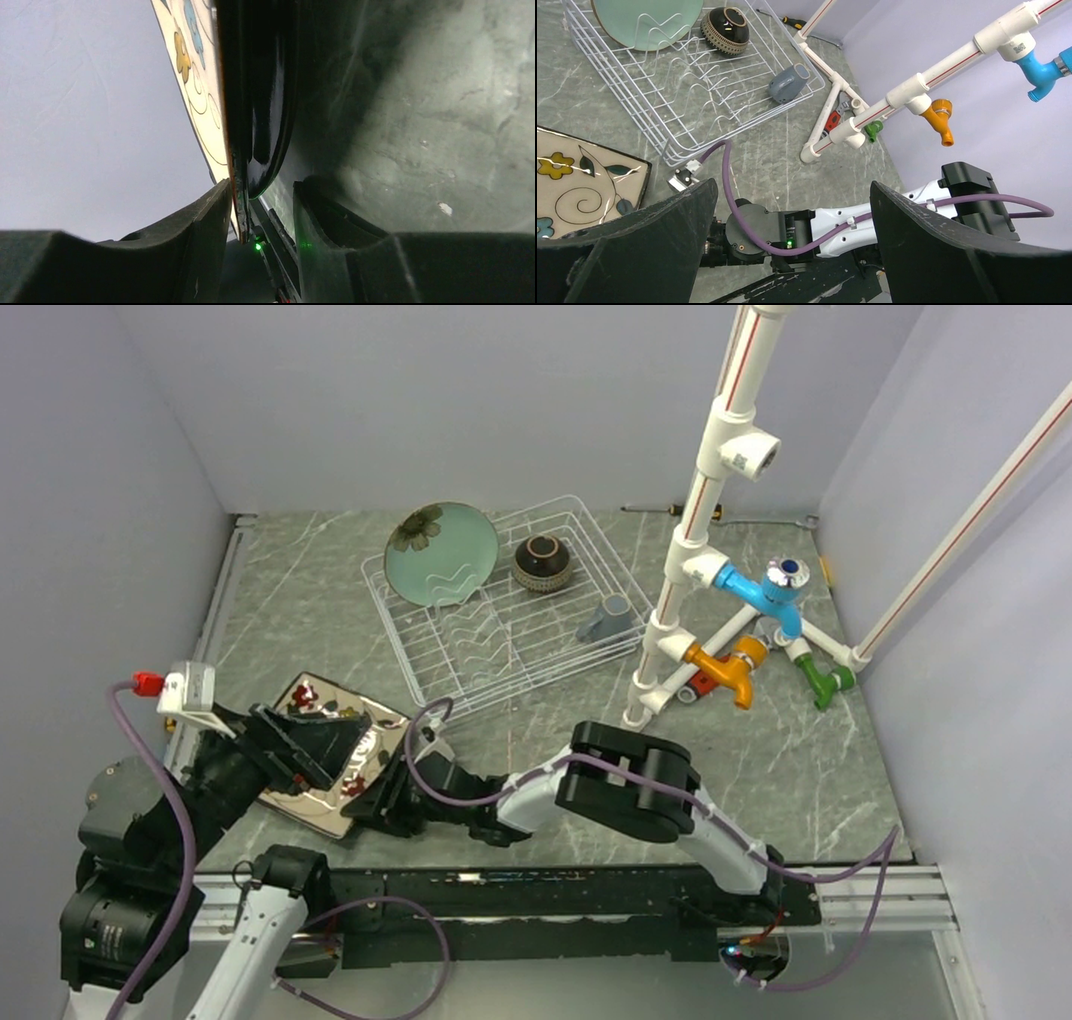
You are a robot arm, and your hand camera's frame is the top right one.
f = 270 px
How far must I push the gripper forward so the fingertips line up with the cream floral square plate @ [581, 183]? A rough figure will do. 104 millimeters forward.
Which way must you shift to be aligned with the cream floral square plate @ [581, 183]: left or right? I'm going with left.
